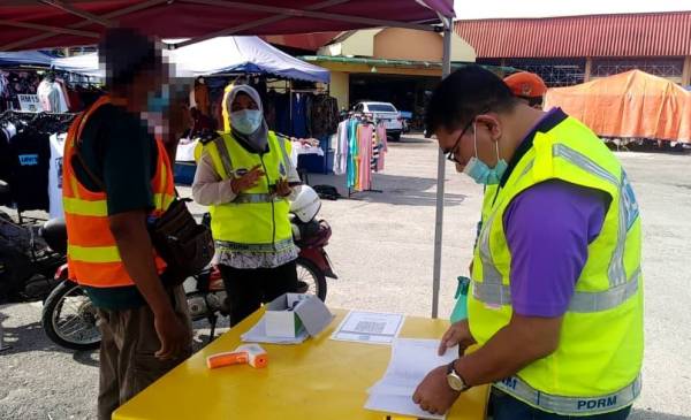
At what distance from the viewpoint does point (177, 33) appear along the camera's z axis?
399 cm

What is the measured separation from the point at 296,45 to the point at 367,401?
21.7 meters

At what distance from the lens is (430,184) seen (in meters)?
13.2

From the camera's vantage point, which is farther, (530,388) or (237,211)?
(237,211)

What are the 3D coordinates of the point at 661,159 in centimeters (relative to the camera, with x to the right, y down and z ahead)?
(1111, -178, 2023)

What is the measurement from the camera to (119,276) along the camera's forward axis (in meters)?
2.15

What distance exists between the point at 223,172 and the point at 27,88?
1445cm

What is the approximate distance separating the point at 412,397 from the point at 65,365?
10.5ft

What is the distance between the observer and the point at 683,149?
2405cm

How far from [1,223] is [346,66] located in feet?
82.3

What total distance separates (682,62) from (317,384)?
3583 cm

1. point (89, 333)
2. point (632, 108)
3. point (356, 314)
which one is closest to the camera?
point (356, 314)

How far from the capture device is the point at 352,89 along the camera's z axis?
35469mm

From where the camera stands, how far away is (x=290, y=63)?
34.5 ft

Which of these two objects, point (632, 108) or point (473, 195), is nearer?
point (473, 195)

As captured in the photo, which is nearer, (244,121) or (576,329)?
(576,329)

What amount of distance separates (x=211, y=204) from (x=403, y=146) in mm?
20903

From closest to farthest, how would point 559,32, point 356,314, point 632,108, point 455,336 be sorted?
point 455,336
point 356,314
point 632,108
point 559,32

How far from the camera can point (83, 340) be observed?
4.29m

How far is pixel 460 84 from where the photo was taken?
4.92ft

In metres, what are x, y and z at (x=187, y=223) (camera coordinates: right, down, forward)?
(-0.61, 0.05, 2.23)

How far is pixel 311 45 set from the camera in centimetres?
2375

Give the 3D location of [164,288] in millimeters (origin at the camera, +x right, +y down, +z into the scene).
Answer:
(-674, 291, 2139)
